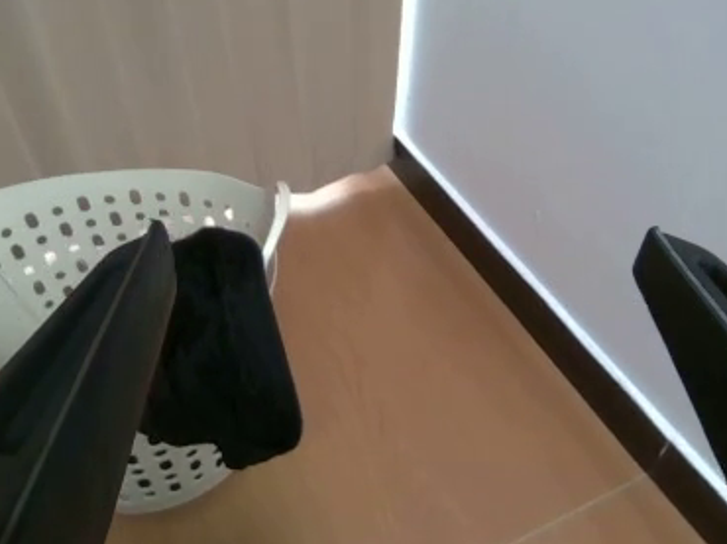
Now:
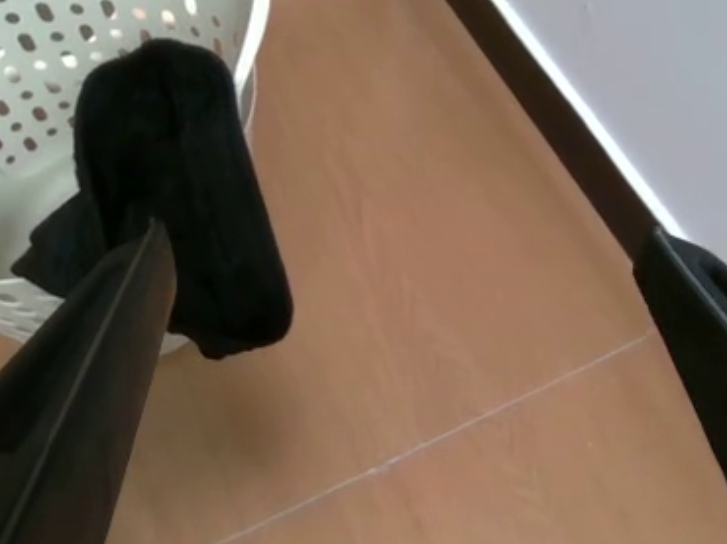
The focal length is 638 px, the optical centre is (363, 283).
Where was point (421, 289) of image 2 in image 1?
[415, 448]
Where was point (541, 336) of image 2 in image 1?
[525, 489]
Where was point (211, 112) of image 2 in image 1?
[244, 276]
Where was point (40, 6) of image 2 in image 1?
[113, 214]
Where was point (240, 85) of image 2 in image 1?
[266, 259]
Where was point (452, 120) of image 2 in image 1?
[439, 307]
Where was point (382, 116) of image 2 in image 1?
[379, 305]
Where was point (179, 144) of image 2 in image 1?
[220, 300]
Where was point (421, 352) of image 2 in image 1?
[416, 503]
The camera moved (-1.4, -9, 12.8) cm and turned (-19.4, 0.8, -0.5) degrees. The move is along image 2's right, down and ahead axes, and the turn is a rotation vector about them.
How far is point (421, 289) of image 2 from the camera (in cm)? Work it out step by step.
Match in image 1: (415, 448)
Lens distortion: small
Without the rotation = (415, 448) rotated by (19.4, -0.8, 0.5) degrees = (404, 229)
Parallax in y = 229 - 289 = -60 px
Pixels from centre = 229 - 283 = -54 px
Depth = (focal length * move down - pixels from centre * move ahead) / parallax = (638 * (-9) - (-54) * 12.8) / (-60) = (-5742 - (-691.2)) / (-60) = -5050.8 / (-60) = 84.2 cm
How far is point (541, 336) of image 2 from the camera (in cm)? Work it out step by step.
Match in image 1: (525, 489)
Lens distortion: small
Without the rotation = (525, 489) rotated by (19.4, -0.8, 0.5) degrees = (507, 267)
Parallax in y = 267 - 336 = -69 px
Pixels from centre = 267 - 283 = -16 px
Depth = (focal length * move down - pixels from centre * move ahead) / parallax = (638 * (-9) - (-16) * 12.8) / (-69) = (-5742 - (-204.8)) / (-69) = -5537.2 / (-69) = 80.2 cm
